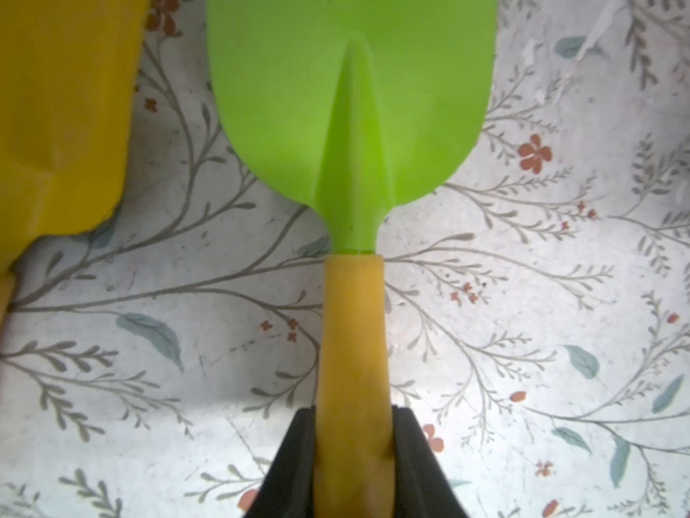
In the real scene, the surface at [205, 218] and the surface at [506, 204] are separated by 11.0 cm, point to point.
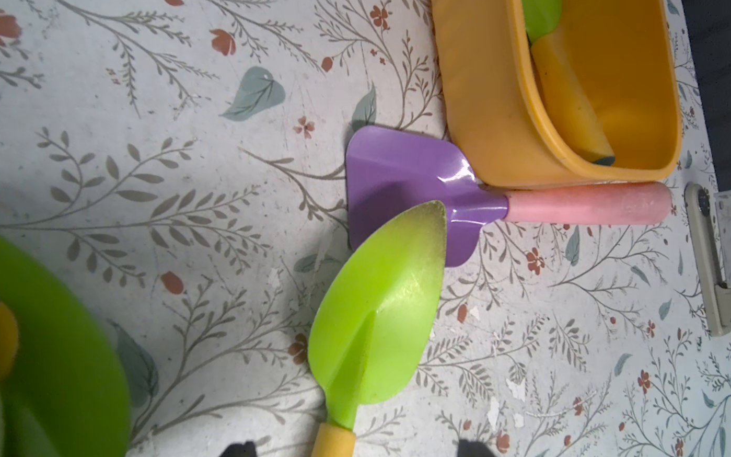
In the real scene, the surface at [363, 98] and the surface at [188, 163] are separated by 9.9 cm, point to point.
